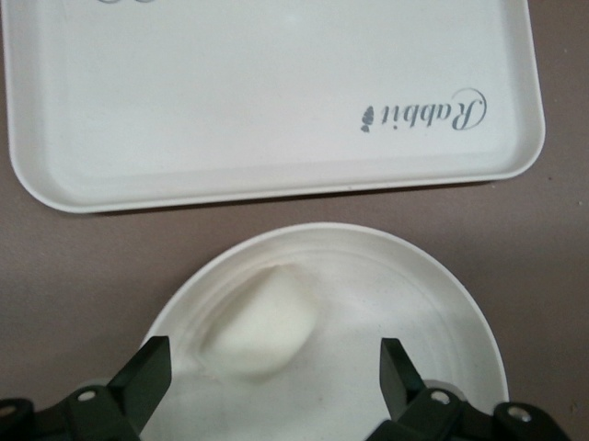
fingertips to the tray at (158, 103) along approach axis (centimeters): 4.5
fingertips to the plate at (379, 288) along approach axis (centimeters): 3.9
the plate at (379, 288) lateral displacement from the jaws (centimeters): 5.7 to the right
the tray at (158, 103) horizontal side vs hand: left
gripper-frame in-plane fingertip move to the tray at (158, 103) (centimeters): 6.7 to the left, then 12.7 up
